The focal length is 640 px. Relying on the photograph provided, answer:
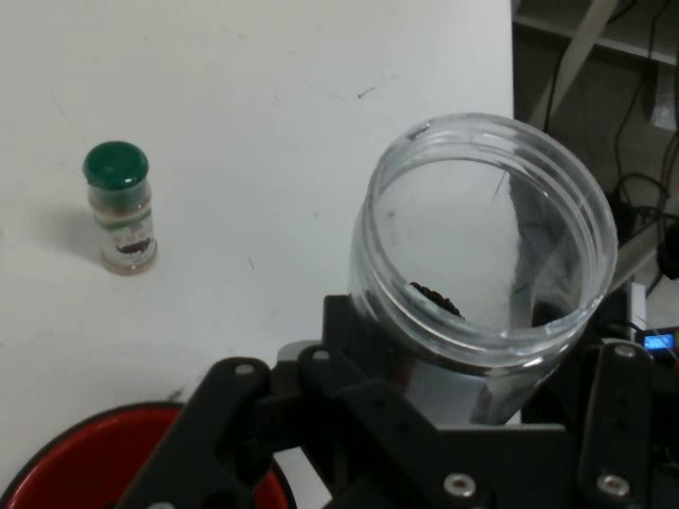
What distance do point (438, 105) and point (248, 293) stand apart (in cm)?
26.5

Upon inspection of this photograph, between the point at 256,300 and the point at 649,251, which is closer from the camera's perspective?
the point at 256,300

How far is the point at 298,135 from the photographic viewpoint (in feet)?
1.819

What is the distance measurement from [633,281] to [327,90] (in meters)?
0.894

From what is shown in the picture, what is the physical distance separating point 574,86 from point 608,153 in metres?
0.190

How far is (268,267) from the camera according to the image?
0.484 metres

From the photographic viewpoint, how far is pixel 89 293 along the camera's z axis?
45.1 centimetres

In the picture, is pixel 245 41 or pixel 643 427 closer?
pixel 643 427

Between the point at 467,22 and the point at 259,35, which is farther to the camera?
the point at 467,22

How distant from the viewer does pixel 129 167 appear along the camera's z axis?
1.265 ft

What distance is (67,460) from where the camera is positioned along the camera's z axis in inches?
13.48

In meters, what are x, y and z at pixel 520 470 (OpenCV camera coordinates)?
(0.030, 0.036, 0.107)

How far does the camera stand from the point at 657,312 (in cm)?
123.3

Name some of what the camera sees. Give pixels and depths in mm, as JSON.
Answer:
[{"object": "red bowl", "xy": [85, 461], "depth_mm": 351}, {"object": "spice bottle", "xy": [121, 208], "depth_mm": 396}]

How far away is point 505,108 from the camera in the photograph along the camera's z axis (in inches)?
24.08

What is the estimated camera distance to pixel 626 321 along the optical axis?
1.096m

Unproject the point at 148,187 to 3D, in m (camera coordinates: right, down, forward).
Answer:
(-0.121, -0.042, 0.405)

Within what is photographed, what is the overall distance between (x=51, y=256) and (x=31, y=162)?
87mm
